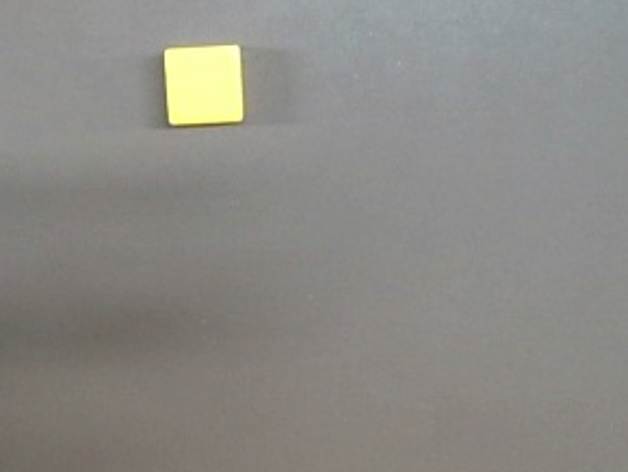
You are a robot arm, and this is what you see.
Out of the point at (447, 395) and the yellow block at (204, 85), closest to the camera is the yellow block at (204, 85).
The segment joining the yellow block at (204, 85) and the point at (31, 425) has a length of 0.302 meters.
The segment joining the point at (176, 135) and the point at (451, 180) has a length of 0.201 meters.
Between the point at (37, 152) and the point at (483, 444), the distance is 0.406 meters.
The depth of the point at (31, 425) is 0.640 meters.
The 3D distance between the point at (447, 395) and the point at (315, 388) comes to 0.101 meters.
The picture puts the point at (37, 152) at a depth of 0.598 meters.
The point at (176, 135) lies at roughly 0.602 meters from the camera.
